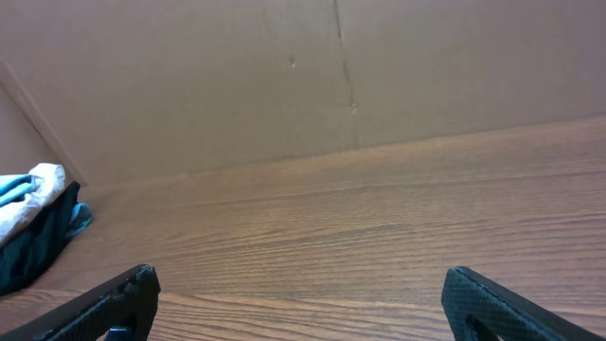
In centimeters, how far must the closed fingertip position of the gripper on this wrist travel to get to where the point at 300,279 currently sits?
27.5

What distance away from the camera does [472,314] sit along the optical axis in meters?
0.08

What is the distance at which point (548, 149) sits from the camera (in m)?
0.45

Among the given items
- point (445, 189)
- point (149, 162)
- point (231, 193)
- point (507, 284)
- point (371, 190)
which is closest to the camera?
point (507, 284)

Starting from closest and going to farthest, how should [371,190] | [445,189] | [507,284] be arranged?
[507,284]
[445,189]
[371,190]

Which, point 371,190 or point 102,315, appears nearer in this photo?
point 102,315

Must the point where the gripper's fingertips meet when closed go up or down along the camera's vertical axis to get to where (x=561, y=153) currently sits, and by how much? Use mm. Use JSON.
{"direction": "up", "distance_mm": 57}

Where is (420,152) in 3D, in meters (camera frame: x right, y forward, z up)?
(0.215, 0.547, 0.029)

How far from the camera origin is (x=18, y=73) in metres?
0.78

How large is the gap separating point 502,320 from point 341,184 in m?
0.46

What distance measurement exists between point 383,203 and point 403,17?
316mm

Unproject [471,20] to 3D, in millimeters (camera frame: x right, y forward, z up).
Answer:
(275, 490, 240)

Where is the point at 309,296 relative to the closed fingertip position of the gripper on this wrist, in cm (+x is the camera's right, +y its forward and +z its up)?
(1.0, 23.5, -10.1)

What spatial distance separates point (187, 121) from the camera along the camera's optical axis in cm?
71.6

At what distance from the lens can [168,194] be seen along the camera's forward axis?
68.8cm

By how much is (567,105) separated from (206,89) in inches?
26.42

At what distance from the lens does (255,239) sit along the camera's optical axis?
449mm

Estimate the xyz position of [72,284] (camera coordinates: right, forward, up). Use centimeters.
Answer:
(-35.0, 46.7, -17.8)

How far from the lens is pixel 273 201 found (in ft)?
1.75

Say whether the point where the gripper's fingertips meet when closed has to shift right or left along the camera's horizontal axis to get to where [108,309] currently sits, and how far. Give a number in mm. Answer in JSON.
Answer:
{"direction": "left", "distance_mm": 45}

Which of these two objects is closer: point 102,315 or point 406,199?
point 102,315

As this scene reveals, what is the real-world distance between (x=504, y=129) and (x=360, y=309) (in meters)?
0.44

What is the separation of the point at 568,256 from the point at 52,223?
773 millimetres

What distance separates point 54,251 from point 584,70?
951 mm

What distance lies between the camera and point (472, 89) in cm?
53.4

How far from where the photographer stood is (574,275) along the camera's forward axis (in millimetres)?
270

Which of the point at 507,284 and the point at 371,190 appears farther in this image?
the point at 371,190
